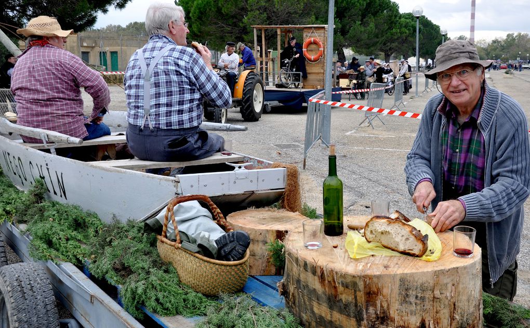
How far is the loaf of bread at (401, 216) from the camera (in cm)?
242.4
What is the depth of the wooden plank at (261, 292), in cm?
270.3
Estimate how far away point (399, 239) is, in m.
2.129
